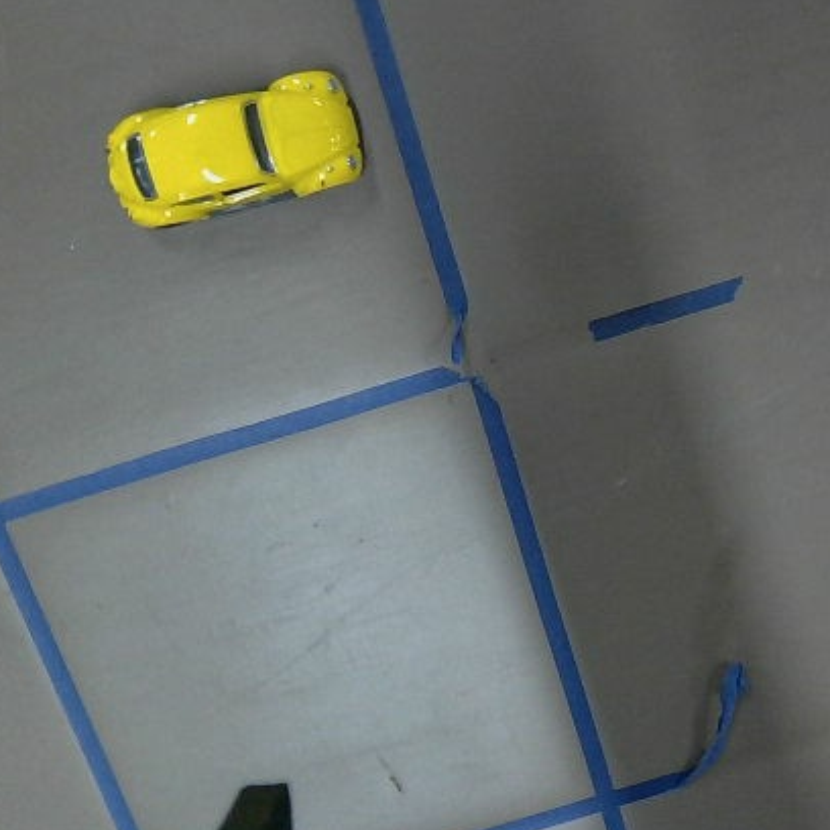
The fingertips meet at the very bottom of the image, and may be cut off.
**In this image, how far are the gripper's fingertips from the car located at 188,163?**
322 mm

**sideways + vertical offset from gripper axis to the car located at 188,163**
146 mm left, 152 mm up

